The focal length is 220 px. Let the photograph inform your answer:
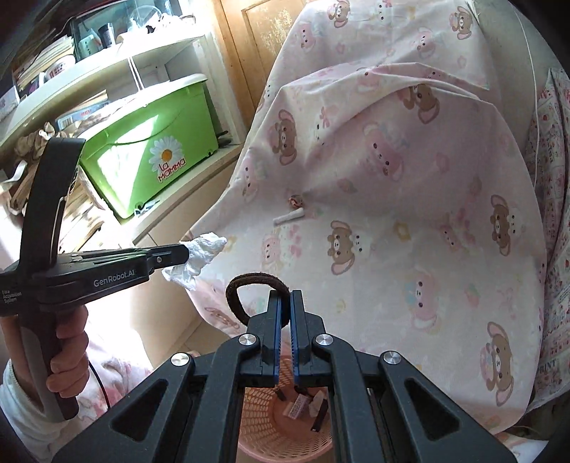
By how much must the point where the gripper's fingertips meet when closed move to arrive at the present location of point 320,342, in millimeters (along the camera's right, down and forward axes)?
(12, 1, -56)

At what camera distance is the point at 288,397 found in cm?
48.5

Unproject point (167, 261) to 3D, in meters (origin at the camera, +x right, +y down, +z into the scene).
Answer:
(-0.104, 0.019, 0.173)

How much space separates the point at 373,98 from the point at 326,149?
12.0cm

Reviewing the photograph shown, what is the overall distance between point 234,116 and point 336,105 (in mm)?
478

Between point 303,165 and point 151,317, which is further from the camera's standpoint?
point 151,317

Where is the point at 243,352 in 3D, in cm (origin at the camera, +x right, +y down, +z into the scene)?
(-1.4, 3.9, 6.8)

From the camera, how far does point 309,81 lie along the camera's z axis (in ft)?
0.909

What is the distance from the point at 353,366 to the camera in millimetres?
59

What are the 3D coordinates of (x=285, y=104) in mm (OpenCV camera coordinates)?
(1, -235, 327)

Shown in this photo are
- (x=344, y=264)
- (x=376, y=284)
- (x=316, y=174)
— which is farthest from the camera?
(x=316, y=174)

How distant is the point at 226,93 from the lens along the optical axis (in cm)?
54.4

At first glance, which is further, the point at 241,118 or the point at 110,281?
the point at 241,118

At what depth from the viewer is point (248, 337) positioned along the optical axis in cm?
7.5

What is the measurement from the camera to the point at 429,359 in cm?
15.5

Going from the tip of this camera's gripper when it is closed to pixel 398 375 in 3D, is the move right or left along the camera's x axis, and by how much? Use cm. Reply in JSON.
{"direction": "right", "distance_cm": 3.4}

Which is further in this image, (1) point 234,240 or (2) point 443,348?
(1) point 234,240

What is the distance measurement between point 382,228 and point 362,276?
0.090 m

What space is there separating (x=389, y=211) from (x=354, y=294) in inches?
5.88

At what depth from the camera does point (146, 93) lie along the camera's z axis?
0.369 meters

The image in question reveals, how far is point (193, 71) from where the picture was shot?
1.790ft

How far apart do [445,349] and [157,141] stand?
0.695 m

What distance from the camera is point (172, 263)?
0.594 ft

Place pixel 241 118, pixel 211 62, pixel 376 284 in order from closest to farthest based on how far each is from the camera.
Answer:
pixel 376 284 < pixel 211 62 < pixel 241 118

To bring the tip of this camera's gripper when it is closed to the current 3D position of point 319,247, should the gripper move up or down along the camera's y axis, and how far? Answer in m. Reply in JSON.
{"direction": "up", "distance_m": 0.027}

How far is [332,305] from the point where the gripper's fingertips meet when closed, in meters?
0.119

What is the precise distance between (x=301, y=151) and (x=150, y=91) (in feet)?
1.417
